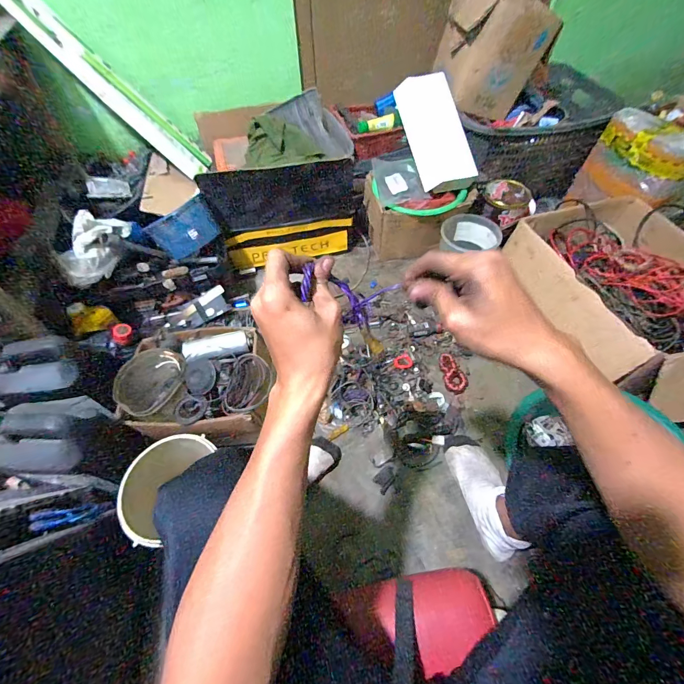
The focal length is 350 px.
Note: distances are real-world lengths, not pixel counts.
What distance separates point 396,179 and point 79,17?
33.91 inches

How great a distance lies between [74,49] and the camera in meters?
0.835

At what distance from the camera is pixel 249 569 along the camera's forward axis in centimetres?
24.9

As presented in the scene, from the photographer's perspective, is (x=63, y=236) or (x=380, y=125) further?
(x=380, y=125)

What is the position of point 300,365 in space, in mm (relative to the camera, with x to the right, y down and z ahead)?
(-34, 19, 284)

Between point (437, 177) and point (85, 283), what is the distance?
94.6 cm

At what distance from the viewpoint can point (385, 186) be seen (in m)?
1.012

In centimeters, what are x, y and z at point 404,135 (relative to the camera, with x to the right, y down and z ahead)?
(18.6, -61.5, 104.1)

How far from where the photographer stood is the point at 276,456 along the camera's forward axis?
10.75 inches

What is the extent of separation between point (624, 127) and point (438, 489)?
1164 millimetres

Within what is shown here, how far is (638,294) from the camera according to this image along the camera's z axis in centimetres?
76.2

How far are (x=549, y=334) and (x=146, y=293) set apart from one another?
93.4cm

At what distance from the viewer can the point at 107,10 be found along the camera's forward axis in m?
0.864

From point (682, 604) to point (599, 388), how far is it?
0.547 feet

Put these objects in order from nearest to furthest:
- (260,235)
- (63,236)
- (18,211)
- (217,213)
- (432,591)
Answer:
1. (432,591)
2. (18,211)
3. (63,236)
4. (217,213)
5. (260,235)

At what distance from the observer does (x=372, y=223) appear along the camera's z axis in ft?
3.725

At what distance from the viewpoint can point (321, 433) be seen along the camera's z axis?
2.725ft

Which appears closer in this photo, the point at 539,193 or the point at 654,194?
the point at 654,194

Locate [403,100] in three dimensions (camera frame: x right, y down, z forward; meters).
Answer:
(0.182, -0.711, 1.028)

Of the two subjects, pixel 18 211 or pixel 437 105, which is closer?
pixel 18 211

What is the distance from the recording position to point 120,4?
34.27 inches

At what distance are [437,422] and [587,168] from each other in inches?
39.66

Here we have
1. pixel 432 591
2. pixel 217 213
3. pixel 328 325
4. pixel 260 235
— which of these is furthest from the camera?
pixel 260 235
